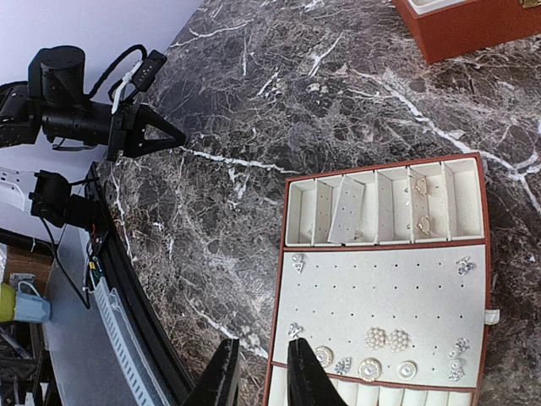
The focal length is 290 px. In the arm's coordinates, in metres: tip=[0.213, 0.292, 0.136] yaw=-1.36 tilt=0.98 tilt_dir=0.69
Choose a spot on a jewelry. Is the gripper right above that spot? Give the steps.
Jewelry: at (370, 367)
Where the gripper would land: (355, 330)
Error right in the image ≈ 0.012 m
Error up in the image ≈ -0.025 m
Image right, in the arm's axes = (cos(yaw), sin(yaw)) = (cos(-1.36), sin(-1.36)) = (0.209, -0.978)
Image up, in the arm's axes = (-sin(yaw), cos(yaw)) = (0.978, 0.209)
Move = error right * image right + error up * image up = 0.012 * (0.209, -0.978) + (-0.025) * (0.978, 0.209) = (-0.022, -0.017) m
New position = tip + move = (0.213, 0.292) + (-0.022, -0.017) = (0.191, 0.275) m
Length of the move = sqrt((-0.022)^2 + (-0.017)^2) = 0.028 m
Lined up (within 0.02 m)? 0.028 >= 0.02, so no
